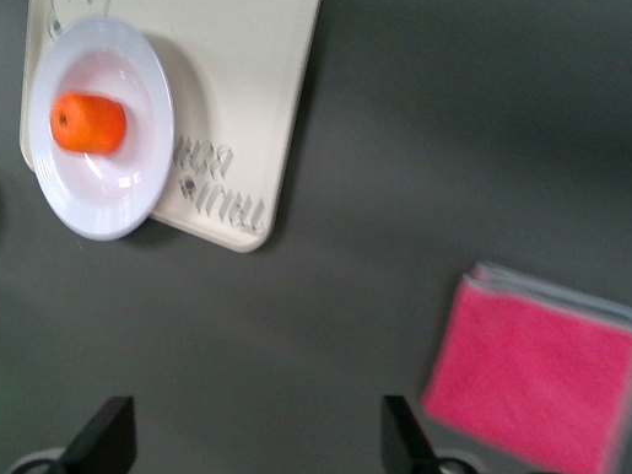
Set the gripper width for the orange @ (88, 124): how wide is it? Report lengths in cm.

Roughly 7.1 cm.

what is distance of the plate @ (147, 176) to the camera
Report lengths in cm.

It's roughly 48.8 cm from the lens.

